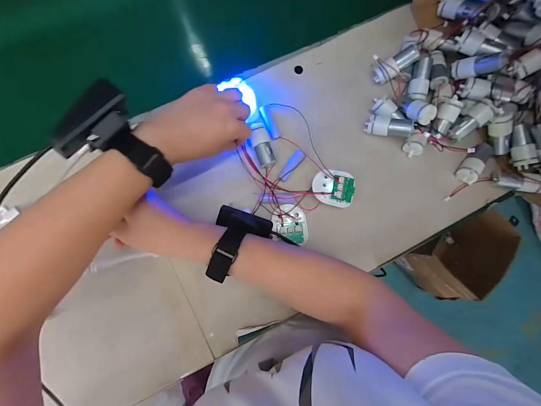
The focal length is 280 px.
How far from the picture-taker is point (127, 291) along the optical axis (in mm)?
359

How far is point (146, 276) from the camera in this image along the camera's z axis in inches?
14.97

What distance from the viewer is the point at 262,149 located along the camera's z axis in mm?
381

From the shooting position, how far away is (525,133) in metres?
0.385

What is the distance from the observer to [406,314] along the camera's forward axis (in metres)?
0.271

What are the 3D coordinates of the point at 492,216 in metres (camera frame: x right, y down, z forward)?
(0.798, 0.048, 0.988)

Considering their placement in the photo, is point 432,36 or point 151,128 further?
point 432,36

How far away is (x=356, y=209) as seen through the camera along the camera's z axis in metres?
0.494

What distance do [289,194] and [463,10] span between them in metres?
0.376

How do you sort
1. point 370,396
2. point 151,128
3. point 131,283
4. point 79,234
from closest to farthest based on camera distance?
point 370,396, point 79,234, point 151,128, point 131,283

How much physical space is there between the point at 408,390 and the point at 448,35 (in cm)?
47.0

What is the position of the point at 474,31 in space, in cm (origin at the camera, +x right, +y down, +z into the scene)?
(28.5, -24.1, 38.5)

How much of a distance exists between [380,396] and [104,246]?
13.03 inches

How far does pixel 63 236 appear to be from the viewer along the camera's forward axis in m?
0.207

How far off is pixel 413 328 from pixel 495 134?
0.315m

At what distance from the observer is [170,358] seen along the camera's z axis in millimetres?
374

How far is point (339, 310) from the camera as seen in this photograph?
290 millimetres

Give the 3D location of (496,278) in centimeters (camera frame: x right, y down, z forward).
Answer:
(84.1, 27.9, 102.3)

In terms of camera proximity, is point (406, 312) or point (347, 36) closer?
point (406, 312)

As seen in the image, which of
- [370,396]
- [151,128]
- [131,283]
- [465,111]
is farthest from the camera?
[465,111]

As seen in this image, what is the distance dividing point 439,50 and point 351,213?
28.5cm

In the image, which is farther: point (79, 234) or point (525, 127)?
point (525, 127)

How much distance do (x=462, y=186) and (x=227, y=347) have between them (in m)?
0.402
